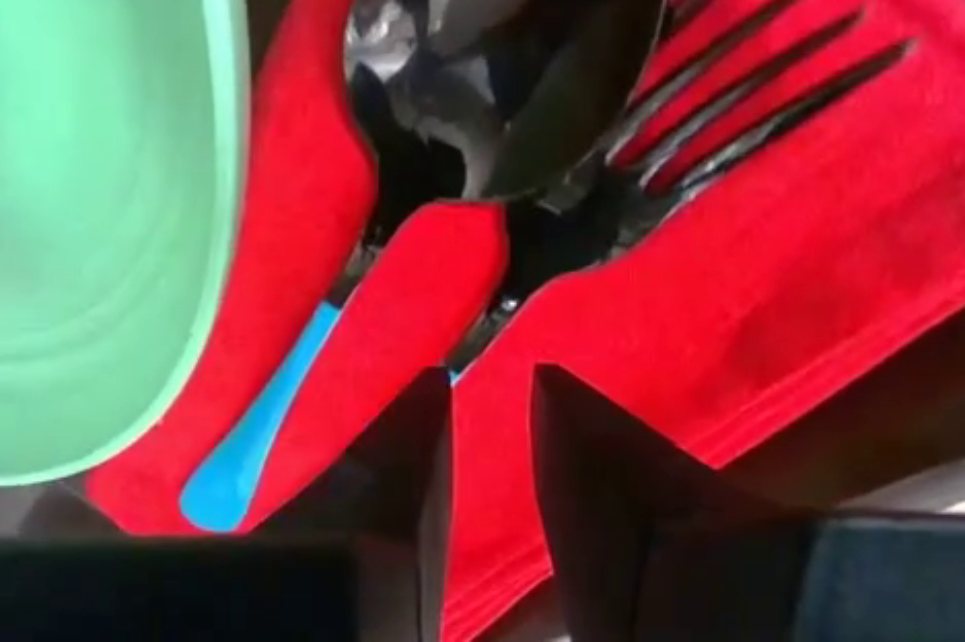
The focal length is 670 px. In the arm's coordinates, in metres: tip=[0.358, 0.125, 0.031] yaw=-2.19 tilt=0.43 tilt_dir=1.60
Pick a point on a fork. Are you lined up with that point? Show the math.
Fork: pixel (636, 210)
Spot straight below the gripper: (528, 305)
Offset right in the image ≈ 0.015 m
Offset up in the image ≈ 0.023 m
Image right, in the arm's axes = (cos(yaw), sin(yaw)) = (cos(-2.19), sin(-2.19)) = (-0.580, -0.814)
Image up, in the arm's axes = (-sin(yaw), cos(yaw)) = (0.814, -0.580)
Move = offset right × image right + offset up × image up = 0.015 × (-0.580, -0.814) + 0.023 × (0.814, -0.580) = (0.010, -0.026) m
Goal = tip + move = (0.358, 0.125) + (0.010, -0.026) = (0.368, 0.099) m
Length of the move = √(0.010² + (-0.026)²) = 0.028 m
Lined up (within 0.02 m)? 0.028 ≥ 0.02, so no
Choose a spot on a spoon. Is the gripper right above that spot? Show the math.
Spoon: pixel (478, 58)
Spot straight below the gripper: (528, 305)
Offset right in the image ≈ -0.011 m
Offset up in the image ≈ 0.047 m
Image right, in the arm's axes = (cos(yaw), sin(yaw)) = (cos(-2.19), sin(-2.19)) = (-0.580, -0.814)
Image up, in the arm's axes = (-sin(yaw), cos(yaw)) = (0.814, -0.580)
Move = offset right × image right + offset up × image up = -0.011 × (-0.580, -0.814) + 0.047 × (0.814, -0.580) = (0.045, -0.018) m
Goal = tip + move = (0.358, 0.125) + (0.045, -0.018) = (0.403, 0.107) m
Length of the move = √(0.045² + (-0.018)²) = 0.048 m
Lined up (within 0.02 m)? 0.048 ≥ 0.02, so no
